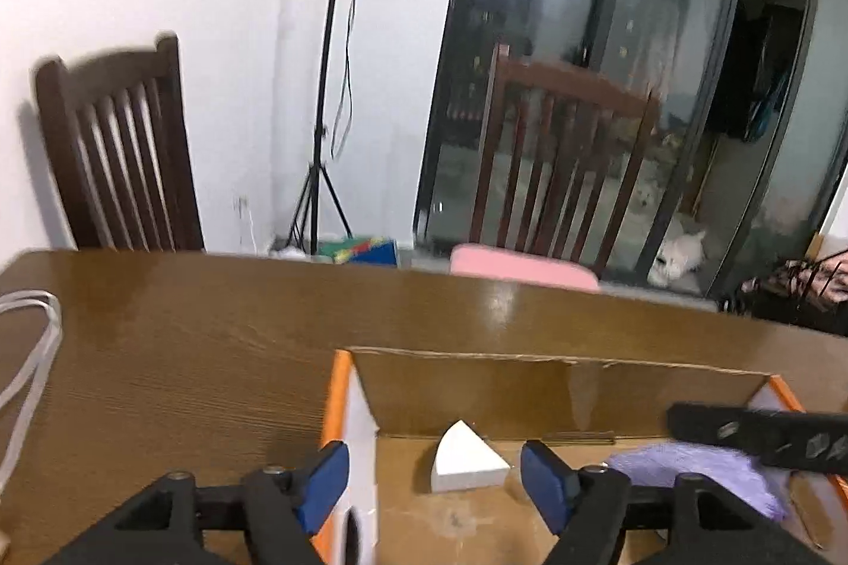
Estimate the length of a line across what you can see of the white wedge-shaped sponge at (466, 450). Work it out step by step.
True span ≈ 4.0 cm
Opposite edges: (464, 422), (471, 489)
Span in pixels = √((471 - 464)² + (489 - 422)²) = 67 px
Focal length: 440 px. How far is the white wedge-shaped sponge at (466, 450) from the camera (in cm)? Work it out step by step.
Distance from the camera = focal length · true span / span in pixels = 440 · 4.0 / 67 = 26.3 cm
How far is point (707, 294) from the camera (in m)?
2.184
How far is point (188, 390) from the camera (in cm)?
27.4
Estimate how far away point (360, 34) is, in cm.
126.9
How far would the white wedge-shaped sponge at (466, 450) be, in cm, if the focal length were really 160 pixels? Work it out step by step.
Distance from the camera = focal length · true span / span in pixels = 160 · 4.0 / 67 = 9.6 cm
